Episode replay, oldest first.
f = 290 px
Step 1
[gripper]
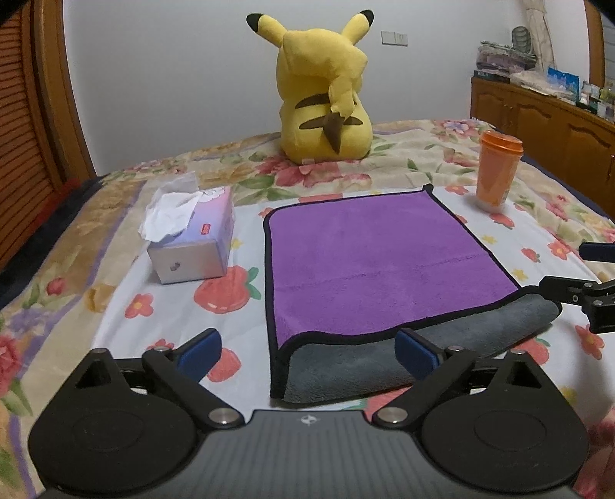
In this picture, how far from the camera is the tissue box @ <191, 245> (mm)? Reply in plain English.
Depth: 301 mm.
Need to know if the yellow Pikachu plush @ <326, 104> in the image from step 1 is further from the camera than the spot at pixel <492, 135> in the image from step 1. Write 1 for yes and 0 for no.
1
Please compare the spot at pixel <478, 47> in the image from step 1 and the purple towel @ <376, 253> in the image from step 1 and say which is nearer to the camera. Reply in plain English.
The nearer one is the purple towel @ <376, 253> in the image from step 1.
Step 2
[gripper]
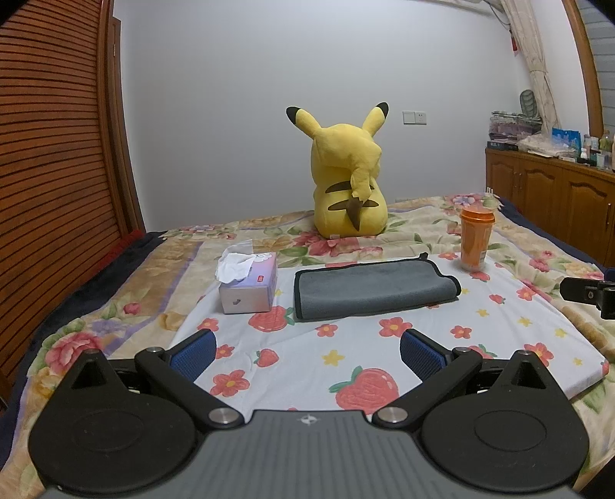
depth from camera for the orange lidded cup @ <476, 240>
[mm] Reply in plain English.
532 mm.
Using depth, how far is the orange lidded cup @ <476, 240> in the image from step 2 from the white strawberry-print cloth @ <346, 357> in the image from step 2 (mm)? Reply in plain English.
Roughly 384 mm in a straight line.
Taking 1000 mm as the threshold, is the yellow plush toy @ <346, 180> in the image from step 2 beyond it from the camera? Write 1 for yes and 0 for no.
0
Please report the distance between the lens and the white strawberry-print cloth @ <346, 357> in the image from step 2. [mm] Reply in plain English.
The camera is 377 mm from the white strawberry-print cloth @ <346, 357> in the image from step 2.
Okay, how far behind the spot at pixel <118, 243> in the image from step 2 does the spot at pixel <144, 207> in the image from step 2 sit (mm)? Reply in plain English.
973 mm.
